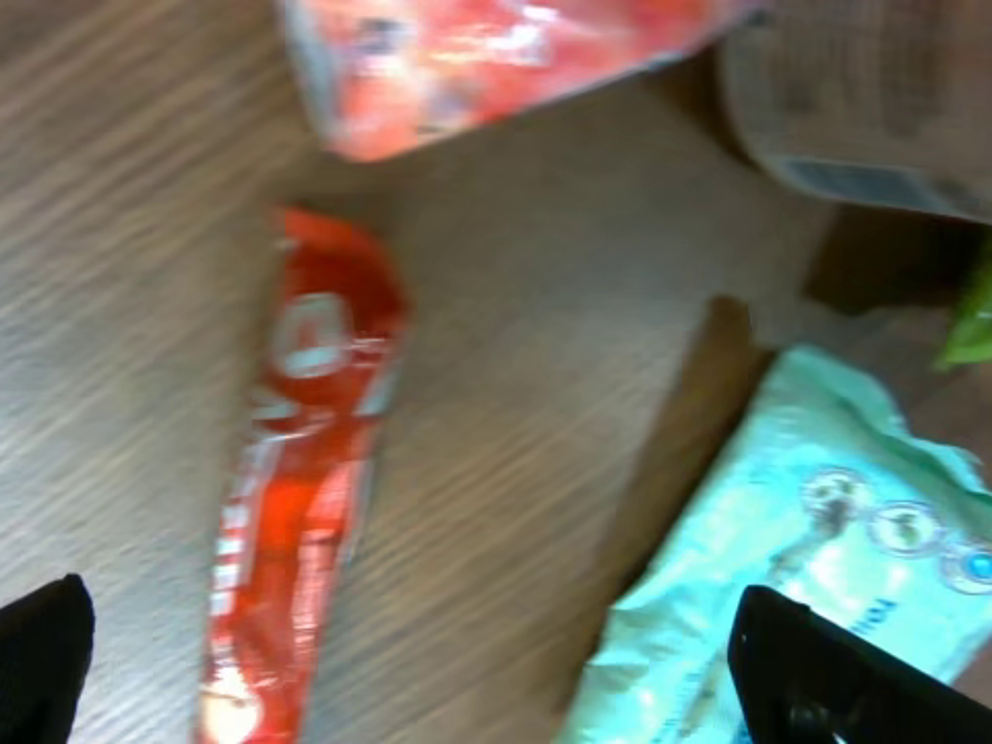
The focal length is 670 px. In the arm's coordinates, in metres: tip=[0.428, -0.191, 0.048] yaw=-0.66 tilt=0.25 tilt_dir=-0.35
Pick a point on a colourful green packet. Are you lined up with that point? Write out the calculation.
Colourful green packet: pixel (846, 515)
Spot straight below the gripper: (353, 449)
Offset right in the picture: about 0.107 m
Offset up in the picture: about -0.016 m
Picture right, in the arm's axes = (cos(yaw), sin(yaw)) = (cos(-0.66), sin(-0.66)) = (0.790, -0.613)
Picture up, in the arm's axes = (-sin(yaw), cos(yaw)) = (0.613, 0.790)
Move = offset right * picture right + offset up * picture up = 0.107 * (0.790, -0.613) + (-0.016) * (0.613, 0.790) = (0.075, -0.078) m
Target = tip + move = (0.428, -0.191) + (0.075, -0.078) = (0.503, -0.269) m
Length of the move = sqrt(0.075^2 + (-0.078)^2) = 0.108 m
Lined up (within 0.02 m)? 0.108 >= 0.02, so no
